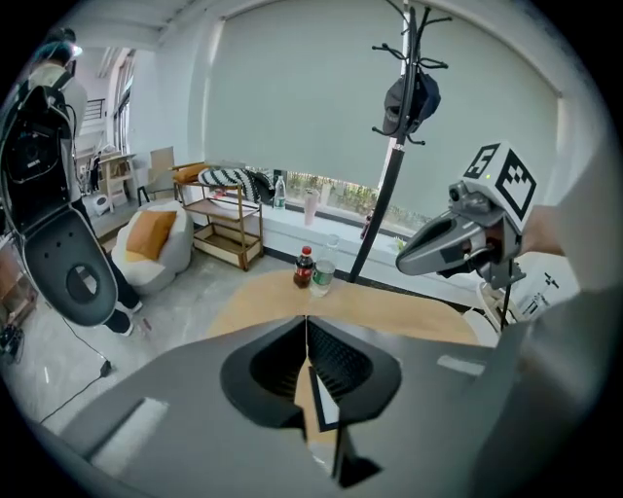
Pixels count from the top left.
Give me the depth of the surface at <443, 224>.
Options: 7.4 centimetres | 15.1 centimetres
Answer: 15.1 centimetres
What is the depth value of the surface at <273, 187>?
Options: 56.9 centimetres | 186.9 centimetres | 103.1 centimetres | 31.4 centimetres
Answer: 103.1 centimetres
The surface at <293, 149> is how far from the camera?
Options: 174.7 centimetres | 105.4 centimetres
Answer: 105.4 centimetres
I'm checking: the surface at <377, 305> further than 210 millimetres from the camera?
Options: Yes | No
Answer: Yes
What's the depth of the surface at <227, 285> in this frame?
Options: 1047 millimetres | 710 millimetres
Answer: 1047 millimetres
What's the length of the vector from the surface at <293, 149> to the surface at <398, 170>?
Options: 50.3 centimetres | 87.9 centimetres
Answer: 87.9 centimetres
